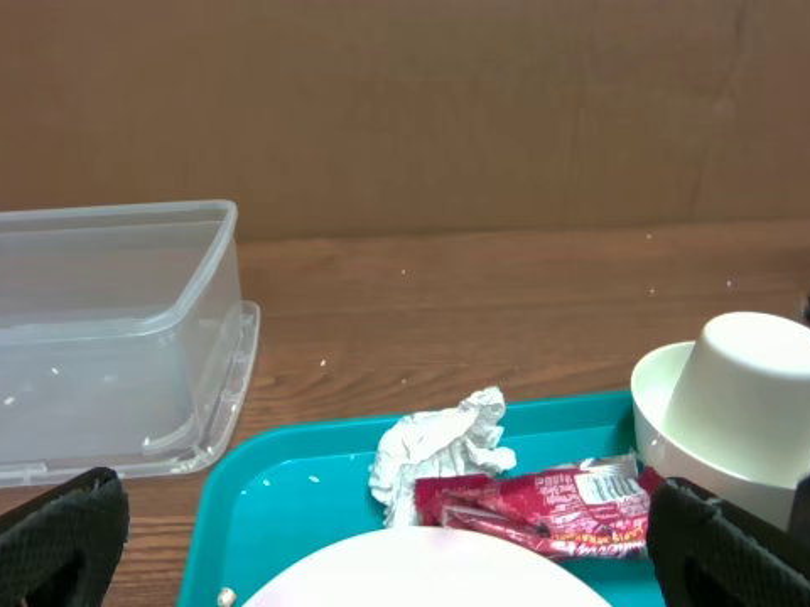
Question: If a divider were set up midway between the red wrapper and the cup, which compartment would the red wrapper end up in, from the camera's view: right or left?
Answer: left

Question: Would the left-right distance between the red wrapper and the cup start shrinking if the red wrapper rolled toward the right of the picture?
Answer: yes

